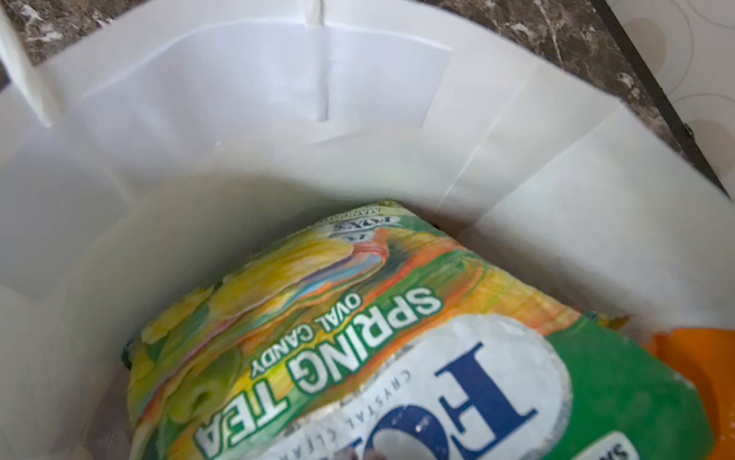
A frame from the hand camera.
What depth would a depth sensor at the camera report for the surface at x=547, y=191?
~13.8cm
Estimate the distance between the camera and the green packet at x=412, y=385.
~10.7cm
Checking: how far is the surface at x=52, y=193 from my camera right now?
~10.2cm
